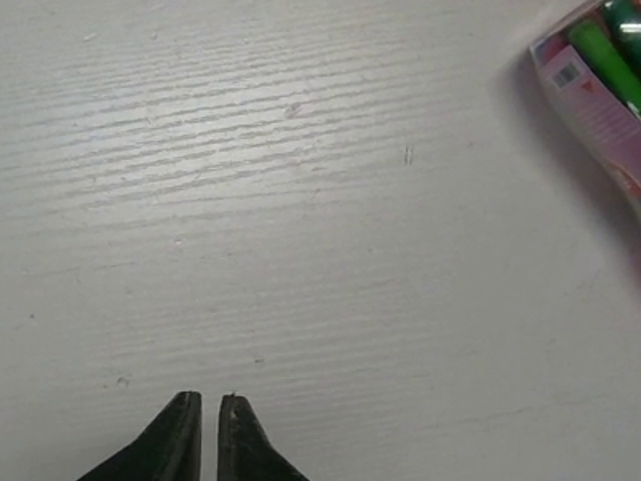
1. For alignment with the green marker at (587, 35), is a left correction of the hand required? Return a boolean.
false
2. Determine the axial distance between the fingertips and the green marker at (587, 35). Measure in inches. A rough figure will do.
5 inches along the approach axis.
